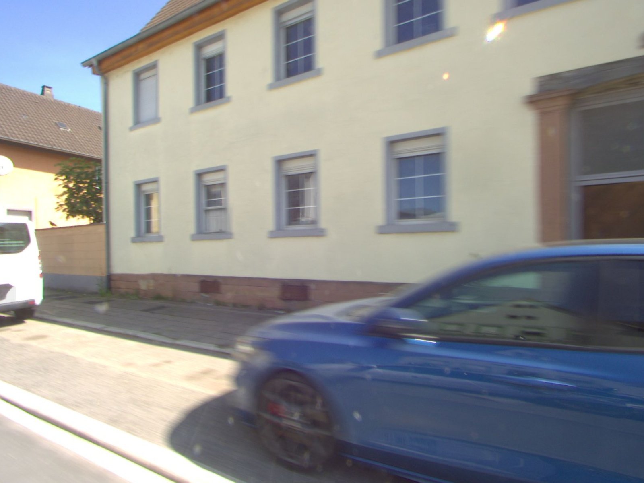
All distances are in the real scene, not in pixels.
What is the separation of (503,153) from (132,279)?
374 inches

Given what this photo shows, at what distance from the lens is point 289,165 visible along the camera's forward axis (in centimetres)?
832

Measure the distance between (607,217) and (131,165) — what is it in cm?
1062

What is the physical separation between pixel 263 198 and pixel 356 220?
2256mm

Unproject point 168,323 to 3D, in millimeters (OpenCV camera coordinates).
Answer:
(-2910, 1480, 7277)

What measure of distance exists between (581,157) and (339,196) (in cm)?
375

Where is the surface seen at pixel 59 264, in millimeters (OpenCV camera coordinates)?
(-8932, 752, 12943)

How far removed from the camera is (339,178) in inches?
296

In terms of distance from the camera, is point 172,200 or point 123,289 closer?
point 172,200

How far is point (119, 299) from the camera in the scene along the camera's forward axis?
9982 millimetres

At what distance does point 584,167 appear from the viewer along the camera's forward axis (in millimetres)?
5909

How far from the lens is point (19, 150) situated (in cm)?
1778

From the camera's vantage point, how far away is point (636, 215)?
5.61m

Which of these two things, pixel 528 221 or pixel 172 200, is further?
pixel 172 200

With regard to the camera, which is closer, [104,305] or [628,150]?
[628,150]

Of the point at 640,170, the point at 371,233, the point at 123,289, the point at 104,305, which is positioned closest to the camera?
the point at 640,170

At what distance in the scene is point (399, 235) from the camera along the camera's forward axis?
692cm

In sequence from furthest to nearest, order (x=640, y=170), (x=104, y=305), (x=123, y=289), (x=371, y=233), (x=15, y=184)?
(x=15, y=184), (x=123, y=289), (x=104, y=305), (x=371, y=233), (x=640, y=170)

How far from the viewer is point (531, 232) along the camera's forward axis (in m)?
5.90

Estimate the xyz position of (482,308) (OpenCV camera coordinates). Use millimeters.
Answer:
(1310, 527, 3312)

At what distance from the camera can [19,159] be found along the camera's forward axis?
17789mm

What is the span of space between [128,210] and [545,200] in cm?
999

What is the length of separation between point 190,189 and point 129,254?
299 cm
